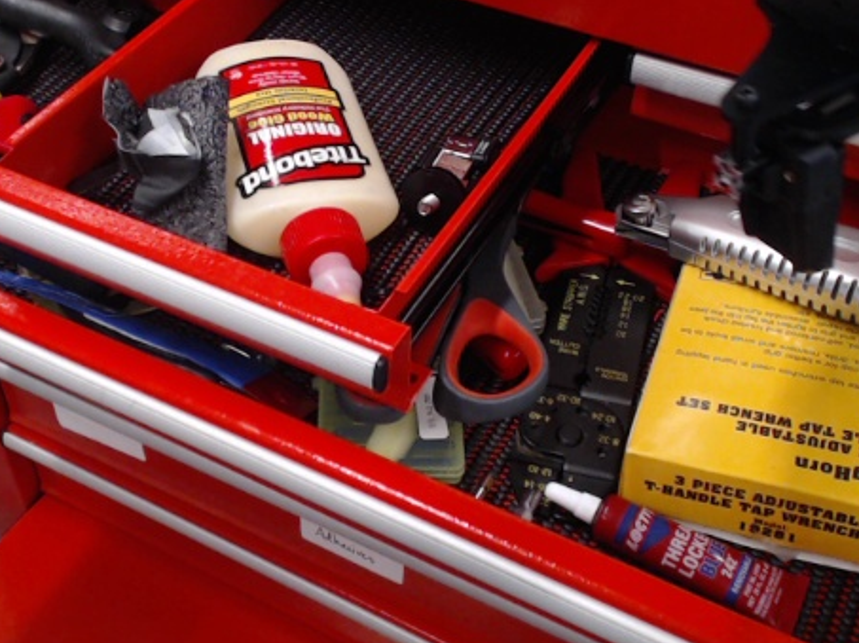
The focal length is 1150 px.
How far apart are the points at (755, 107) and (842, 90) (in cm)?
2.2
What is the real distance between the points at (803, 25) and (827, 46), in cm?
1.1
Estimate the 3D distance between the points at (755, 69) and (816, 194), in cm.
3.5
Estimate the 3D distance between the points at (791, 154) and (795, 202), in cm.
1.4
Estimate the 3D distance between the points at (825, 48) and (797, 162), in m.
0.030
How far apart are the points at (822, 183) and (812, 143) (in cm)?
1.1
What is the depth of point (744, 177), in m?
0.289
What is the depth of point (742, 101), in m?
0.281
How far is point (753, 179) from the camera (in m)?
0.292
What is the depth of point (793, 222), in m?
0.300
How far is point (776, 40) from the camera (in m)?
0.294
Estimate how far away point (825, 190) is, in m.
0.294
